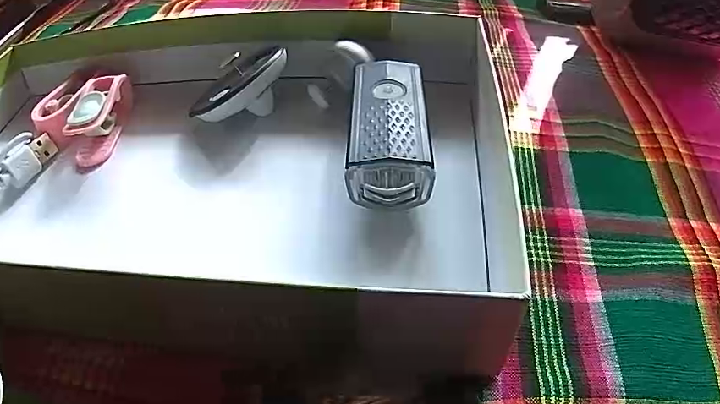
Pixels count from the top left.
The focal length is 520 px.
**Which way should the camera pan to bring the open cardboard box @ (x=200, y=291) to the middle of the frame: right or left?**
left

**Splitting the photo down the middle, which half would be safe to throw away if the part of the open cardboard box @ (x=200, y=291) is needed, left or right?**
right

